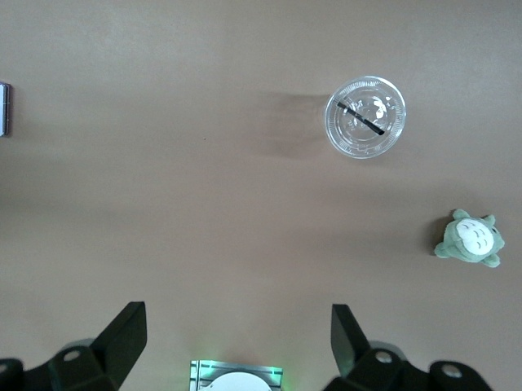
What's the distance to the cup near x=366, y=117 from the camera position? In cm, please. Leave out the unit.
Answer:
38.4
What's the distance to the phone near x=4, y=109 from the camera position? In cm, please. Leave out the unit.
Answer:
50.4
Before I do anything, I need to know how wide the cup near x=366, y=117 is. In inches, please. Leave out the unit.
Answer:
3.9
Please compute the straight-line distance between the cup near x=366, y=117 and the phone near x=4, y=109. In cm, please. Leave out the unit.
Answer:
55.8
